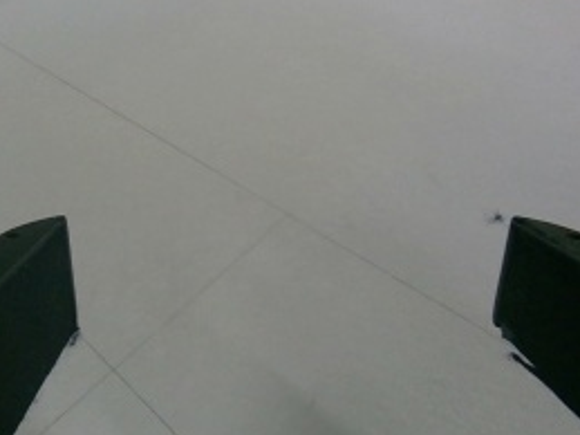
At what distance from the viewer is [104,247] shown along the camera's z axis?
196mm

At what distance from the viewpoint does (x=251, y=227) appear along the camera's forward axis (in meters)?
0.205

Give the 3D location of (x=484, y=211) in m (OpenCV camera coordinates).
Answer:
(0.081, -0.002, 0.213)

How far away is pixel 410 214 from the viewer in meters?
0.212

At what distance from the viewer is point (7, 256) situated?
0.074 metres

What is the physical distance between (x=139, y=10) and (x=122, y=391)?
28.6 centimetres

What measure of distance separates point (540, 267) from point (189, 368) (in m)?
0.114

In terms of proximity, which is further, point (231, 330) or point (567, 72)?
point (567, 72)

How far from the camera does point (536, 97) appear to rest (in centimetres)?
27.0

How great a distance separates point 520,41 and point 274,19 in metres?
0.155

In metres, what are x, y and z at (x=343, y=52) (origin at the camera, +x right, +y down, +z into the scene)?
(0.032, -0.101, 0.301)

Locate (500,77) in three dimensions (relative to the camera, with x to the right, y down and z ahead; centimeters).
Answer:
(11.6, -7.8, 28.3)

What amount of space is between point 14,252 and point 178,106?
20.1cm

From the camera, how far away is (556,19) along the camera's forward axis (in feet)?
1.076

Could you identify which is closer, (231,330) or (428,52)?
(231,330)

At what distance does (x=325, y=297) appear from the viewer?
0.183m

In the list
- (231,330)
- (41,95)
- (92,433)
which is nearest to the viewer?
(92,433)

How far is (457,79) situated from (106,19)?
240 mm

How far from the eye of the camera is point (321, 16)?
33.3cm

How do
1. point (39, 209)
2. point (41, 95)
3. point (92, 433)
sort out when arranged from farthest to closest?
point (41, 95)
point (39, 209)
point (92, 433)

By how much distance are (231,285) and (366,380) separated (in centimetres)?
5.9

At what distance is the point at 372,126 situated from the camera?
0.252 meters
